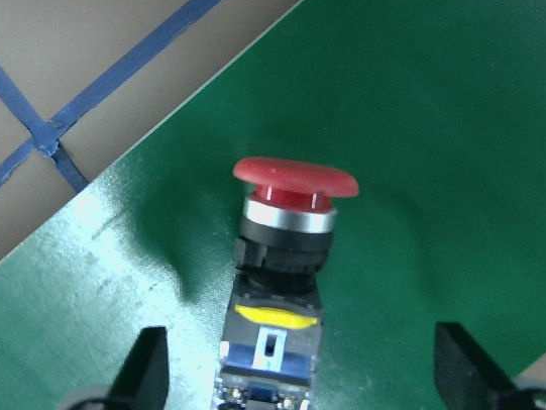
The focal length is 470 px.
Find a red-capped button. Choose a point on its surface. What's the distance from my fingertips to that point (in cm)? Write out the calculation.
Where the fingertips would meet: pixel (299, 339), depth ≈ 16.0 cm
Red-capped button: pixel (292, 185), depth ≈ 14.1 cm
Ahead = object depth − fingertip depth = 14.1 − 16.0 = -1.9 cm
Right of the fingertips ≈ -0.3 cm
Down from the fingertips ≈ -5.4 cm
Distance = √(ahead² + right² + down²) = √((-1.9)² + (-0.3)² + (-5.4)²) = 5.7 cm
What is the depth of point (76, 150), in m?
0.233
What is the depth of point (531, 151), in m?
0.158
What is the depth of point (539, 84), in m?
0.156
